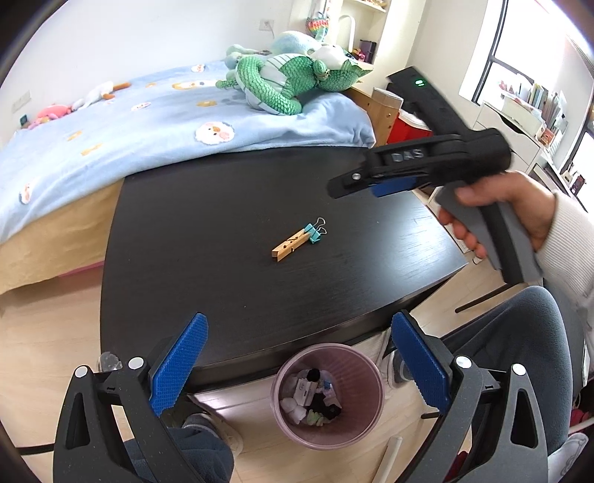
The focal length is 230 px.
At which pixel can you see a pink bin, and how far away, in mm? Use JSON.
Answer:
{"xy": [327, 395], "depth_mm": 499}

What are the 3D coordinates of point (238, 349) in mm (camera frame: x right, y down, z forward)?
(-64, 101, 215)

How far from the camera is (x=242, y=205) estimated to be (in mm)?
341

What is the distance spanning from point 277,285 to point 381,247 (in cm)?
17.1

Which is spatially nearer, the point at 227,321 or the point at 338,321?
the point at 227,321

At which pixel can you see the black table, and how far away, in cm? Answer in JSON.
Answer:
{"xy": [208, 208], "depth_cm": 32.7}

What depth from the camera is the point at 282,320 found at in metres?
0.243

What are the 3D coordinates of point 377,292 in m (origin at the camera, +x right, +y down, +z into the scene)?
(0.100, 0.053, 0.283)

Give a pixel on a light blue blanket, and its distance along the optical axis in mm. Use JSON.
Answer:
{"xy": [149, 123], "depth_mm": 448}

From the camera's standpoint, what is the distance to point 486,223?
143 mm

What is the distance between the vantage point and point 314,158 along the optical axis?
1.514 feet

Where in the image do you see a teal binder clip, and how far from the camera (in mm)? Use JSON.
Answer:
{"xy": [315, 231], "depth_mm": 316}

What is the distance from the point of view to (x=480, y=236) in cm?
14.9

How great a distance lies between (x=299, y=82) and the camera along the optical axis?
0.468m

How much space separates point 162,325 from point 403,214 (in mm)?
421

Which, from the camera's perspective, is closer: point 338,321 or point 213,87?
point 338,321

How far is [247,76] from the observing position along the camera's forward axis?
1.328 ft

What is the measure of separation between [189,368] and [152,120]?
0.670m

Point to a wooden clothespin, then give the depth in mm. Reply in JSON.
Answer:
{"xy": [290, 245], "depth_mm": 293}

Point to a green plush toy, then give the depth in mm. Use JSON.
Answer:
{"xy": [282, 82], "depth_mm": 453}

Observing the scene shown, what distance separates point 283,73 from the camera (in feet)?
1.435

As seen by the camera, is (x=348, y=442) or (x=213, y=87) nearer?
(x=348, y=442)

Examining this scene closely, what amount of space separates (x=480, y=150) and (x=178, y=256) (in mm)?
333
